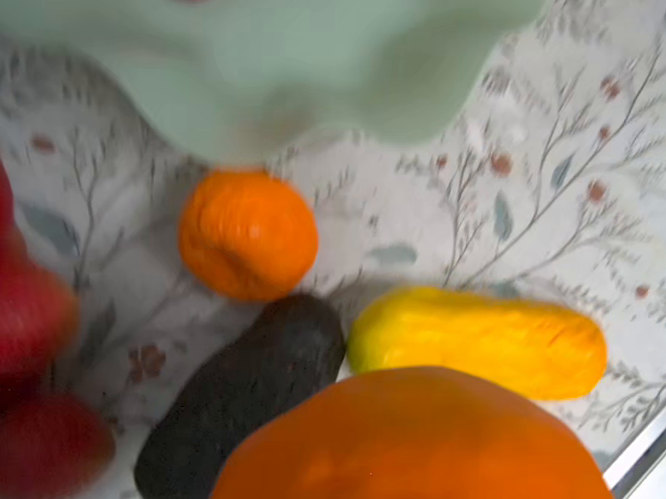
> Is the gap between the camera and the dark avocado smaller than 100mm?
no
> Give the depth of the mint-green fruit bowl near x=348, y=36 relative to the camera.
roughly 253mm
